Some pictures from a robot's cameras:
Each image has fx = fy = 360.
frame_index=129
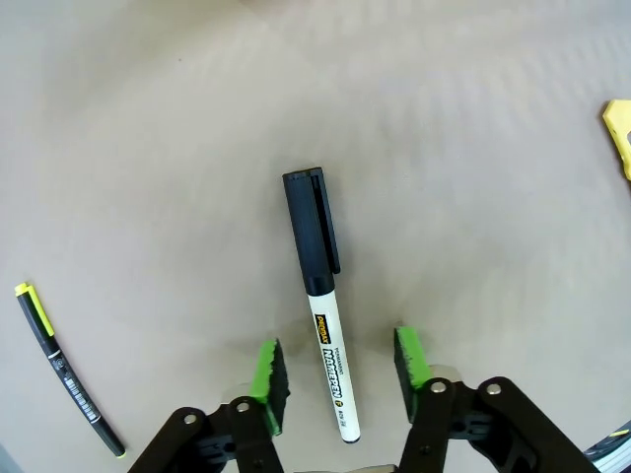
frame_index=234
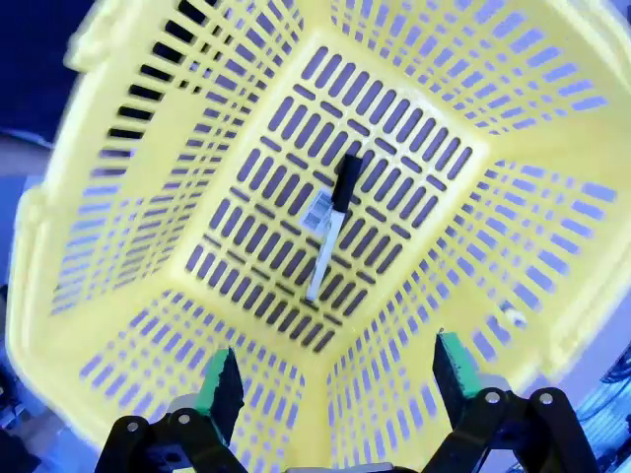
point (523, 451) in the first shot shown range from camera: 2.7 inches
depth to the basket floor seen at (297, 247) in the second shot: 12.7 inches
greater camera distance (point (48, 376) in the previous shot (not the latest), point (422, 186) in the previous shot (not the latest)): point (48, 376) in the previous shot (not the latest)
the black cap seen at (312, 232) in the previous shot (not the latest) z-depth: 5.4 inches
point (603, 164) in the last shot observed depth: 5.8 inches
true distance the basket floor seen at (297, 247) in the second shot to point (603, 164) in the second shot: 10.0 inches
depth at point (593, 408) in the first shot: 6.4 inches
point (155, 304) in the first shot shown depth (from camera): 6.4 inches
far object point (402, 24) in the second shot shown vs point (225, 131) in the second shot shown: point (225, 131) in the second shot shown
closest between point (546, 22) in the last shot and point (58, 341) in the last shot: point (546, 22) in the last shot
